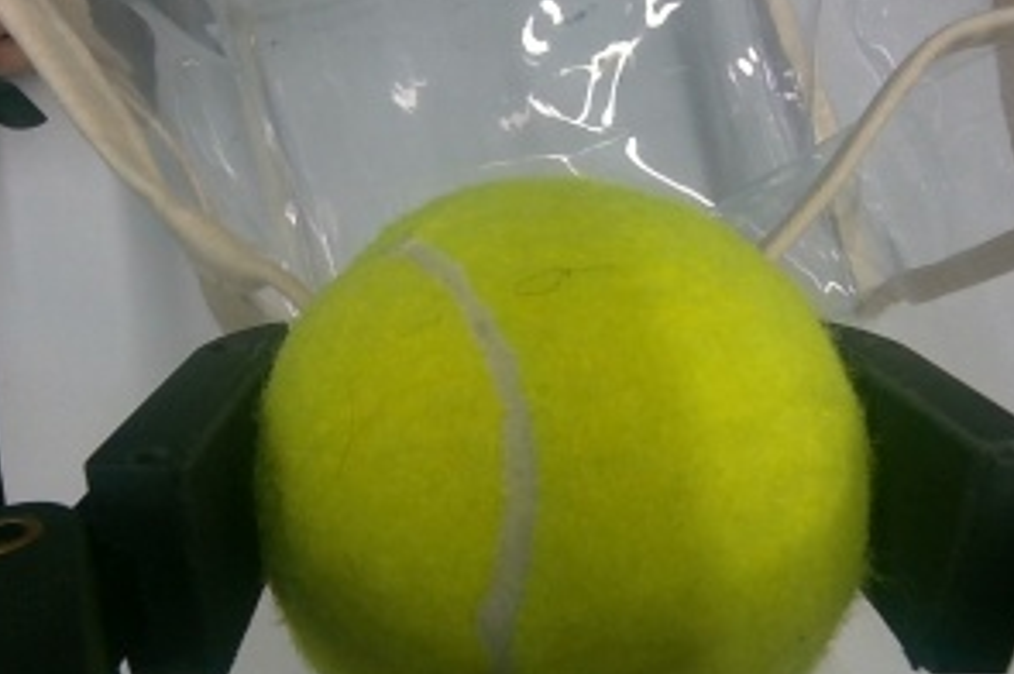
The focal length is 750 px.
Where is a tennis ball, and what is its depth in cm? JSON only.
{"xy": [558, 483], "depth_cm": 6.7}
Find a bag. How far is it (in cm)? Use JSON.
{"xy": [919, 125], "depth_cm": 33.3}
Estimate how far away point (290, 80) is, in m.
0.355
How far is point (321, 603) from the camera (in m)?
0.076
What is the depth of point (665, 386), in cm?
7.0
